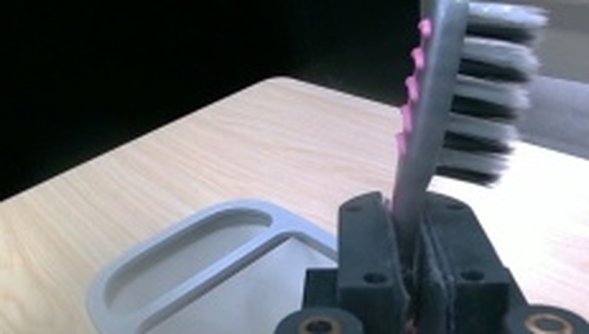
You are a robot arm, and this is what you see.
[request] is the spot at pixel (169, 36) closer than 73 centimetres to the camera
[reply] no
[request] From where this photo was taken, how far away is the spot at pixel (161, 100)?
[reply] 129.0 centimetres
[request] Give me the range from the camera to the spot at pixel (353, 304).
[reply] 7.6 centimetres
